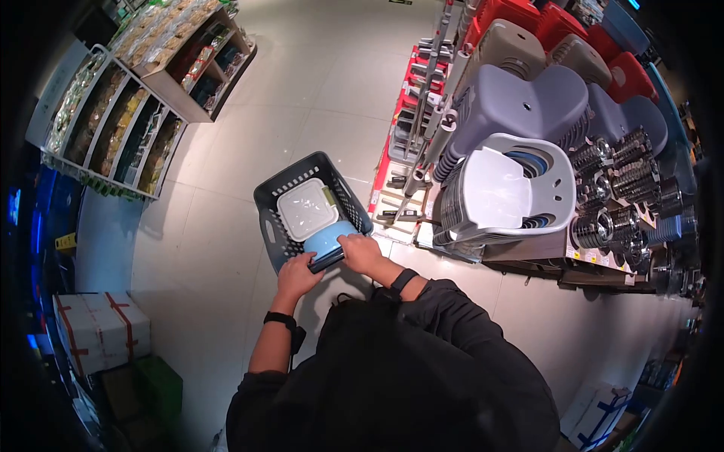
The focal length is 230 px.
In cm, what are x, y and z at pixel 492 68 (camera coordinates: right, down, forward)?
(55.9, -66.6, 70.9)

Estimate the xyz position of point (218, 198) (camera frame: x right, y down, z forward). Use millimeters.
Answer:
(-1037, -178, 1424)

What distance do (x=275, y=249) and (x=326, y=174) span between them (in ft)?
1.481

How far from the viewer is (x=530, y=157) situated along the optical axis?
653 millimetres

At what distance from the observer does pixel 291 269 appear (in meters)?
0.516

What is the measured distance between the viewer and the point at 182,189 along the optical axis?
4.603 feet

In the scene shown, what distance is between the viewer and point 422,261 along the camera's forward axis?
1.320 metres

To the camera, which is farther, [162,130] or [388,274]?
[162,130]

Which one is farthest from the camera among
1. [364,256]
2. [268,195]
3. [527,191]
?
[268,195]

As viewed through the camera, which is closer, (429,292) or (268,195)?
(429,292)

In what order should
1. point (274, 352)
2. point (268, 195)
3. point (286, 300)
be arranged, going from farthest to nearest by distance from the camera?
point (268, 195) > point (286, 300) > point (274, 352)

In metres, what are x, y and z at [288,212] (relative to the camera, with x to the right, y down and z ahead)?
(-0.356, -0.052, 1.077)

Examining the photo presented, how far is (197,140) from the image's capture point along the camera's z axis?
1422 mm

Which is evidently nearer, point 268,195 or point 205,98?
point 268,195

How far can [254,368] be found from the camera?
1.088 ft

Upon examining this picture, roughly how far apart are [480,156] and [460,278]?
2.689 ft

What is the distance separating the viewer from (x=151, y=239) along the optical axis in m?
1.356

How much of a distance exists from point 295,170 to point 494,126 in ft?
2.748

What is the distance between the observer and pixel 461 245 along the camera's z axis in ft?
3.914

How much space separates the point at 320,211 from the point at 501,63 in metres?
1.097

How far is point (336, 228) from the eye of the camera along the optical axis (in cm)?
107.5

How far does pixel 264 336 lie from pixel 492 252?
3.938 feet

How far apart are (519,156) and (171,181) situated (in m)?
2.251
